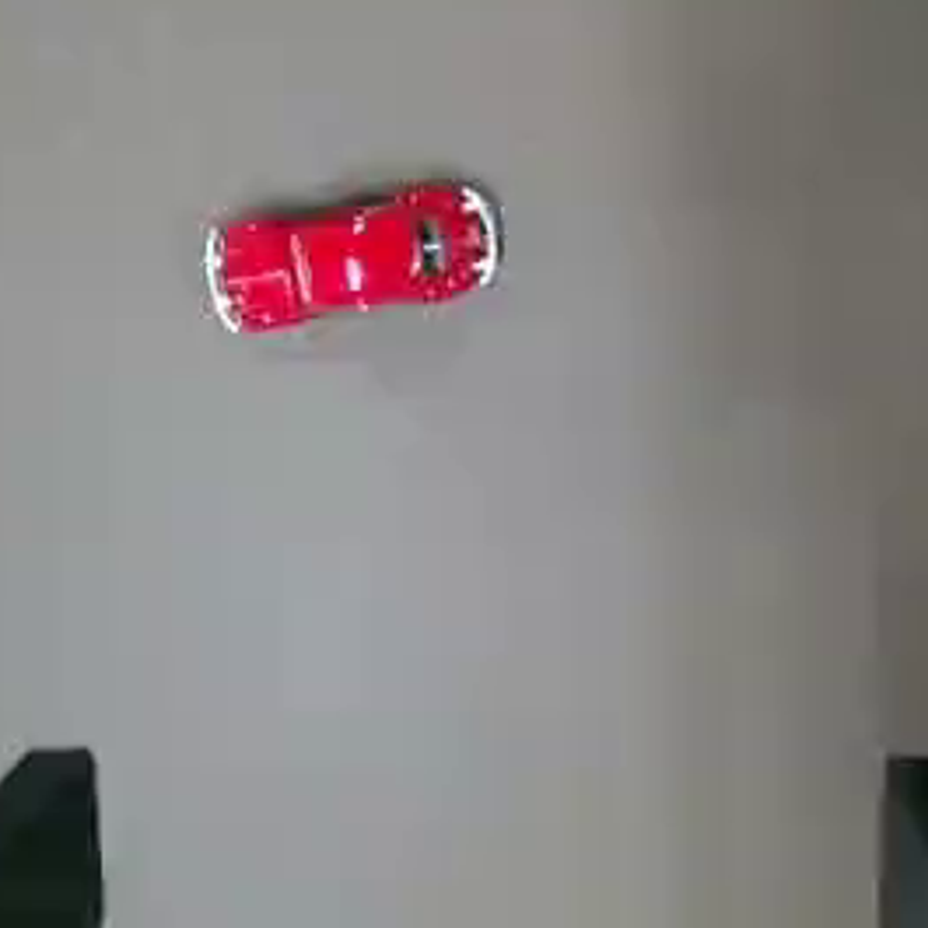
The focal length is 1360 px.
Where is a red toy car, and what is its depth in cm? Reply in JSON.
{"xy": [418, 246], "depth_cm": 53.3}
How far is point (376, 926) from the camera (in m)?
0.605
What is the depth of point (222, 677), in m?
0.590
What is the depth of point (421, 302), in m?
0.543
